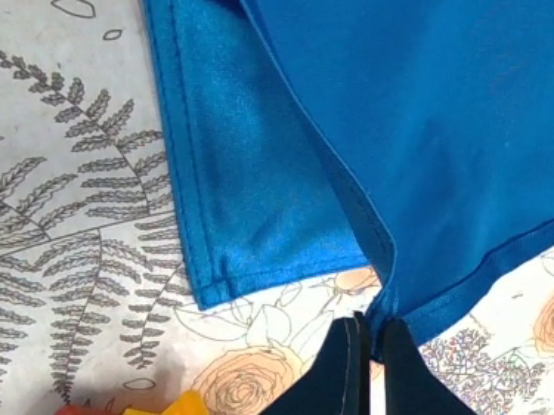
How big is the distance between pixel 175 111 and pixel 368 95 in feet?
0.179

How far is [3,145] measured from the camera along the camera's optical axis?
0.515ft

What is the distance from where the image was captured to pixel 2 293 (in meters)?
0.172

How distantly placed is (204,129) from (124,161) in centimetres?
2.1

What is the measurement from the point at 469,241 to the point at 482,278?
0.067 feet

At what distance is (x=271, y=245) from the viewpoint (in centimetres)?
19.2

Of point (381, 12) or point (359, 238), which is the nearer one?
point (381, 12)

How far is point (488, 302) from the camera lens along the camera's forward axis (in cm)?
23.9

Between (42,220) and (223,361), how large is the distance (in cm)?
7.2

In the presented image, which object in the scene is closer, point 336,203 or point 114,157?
point 114,157

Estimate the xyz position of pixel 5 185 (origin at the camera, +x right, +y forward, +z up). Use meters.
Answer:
(-0.062, 0.161, 0.005)

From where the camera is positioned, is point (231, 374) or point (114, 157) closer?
point (114, 157)

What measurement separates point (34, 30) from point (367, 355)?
100 millimetres

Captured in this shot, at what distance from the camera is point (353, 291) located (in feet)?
0.695

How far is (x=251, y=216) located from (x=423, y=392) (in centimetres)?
10.0

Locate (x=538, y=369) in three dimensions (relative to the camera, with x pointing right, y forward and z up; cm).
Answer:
(11.9, 27.2, -7.4)

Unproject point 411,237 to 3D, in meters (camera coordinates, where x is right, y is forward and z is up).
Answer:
(0.046, 0.211, -0.010)

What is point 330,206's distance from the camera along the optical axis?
0.194 meters

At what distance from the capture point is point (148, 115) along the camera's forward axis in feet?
0.541

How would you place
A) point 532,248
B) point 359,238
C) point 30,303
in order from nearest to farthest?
1. point 30,303
2. point 359,238
3. point 532,248

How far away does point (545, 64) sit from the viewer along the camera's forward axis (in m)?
0.197

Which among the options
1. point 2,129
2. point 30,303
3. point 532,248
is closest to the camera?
point 2,129

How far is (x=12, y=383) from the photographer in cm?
18.4
